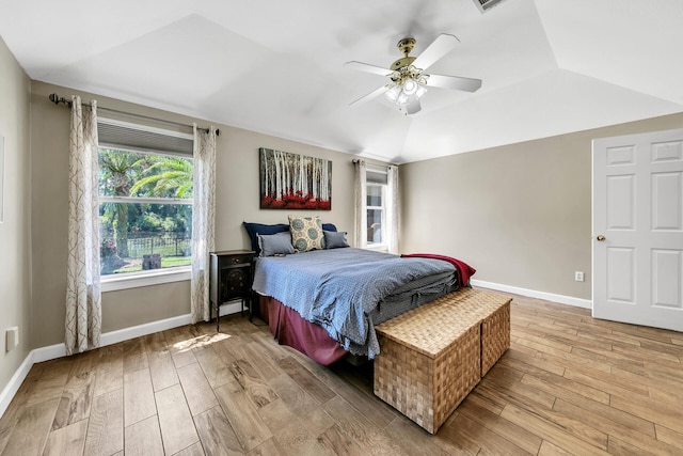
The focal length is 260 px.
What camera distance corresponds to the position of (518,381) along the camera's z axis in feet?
6.11

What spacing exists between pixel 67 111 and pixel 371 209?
407 cm

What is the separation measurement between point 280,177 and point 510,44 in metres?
2.80

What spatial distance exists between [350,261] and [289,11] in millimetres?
2074

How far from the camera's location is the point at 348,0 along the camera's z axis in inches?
71.9

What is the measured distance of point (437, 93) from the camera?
3275 mm

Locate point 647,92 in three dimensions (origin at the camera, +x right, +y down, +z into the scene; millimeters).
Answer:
(3127, -1386, 2707)

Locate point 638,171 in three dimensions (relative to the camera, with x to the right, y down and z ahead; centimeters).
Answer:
(316, -60, 281)

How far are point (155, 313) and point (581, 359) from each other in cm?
388

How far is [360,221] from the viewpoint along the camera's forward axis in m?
4.57

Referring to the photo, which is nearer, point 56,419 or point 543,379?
point 56,419

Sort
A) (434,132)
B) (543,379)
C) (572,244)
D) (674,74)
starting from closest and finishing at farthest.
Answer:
(543,379), (674,74), (572,244), (434,132)

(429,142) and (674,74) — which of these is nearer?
(674,74)

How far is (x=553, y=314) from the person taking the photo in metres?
3.11

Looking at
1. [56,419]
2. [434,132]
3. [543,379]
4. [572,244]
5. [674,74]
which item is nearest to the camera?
[56,419]

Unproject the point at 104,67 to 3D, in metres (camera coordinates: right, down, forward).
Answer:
(-1.95, -1.32, 2.18)

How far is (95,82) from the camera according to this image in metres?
2.29

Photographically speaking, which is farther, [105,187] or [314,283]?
[105,187]

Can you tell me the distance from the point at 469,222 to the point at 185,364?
4232 millimetres

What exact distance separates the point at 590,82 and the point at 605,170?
3.16 ft

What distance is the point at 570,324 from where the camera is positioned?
112 inches

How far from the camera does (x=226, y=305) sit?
3.17 m

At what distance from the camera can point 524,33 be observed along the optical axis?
7.22ft
